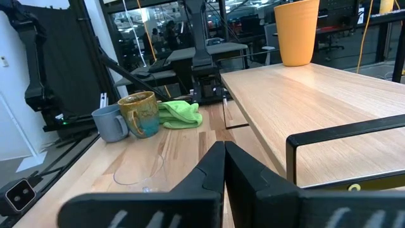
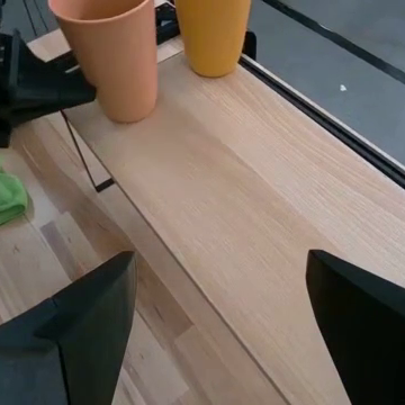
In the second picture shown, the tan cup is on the left.
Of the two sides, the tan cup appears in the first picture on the right.
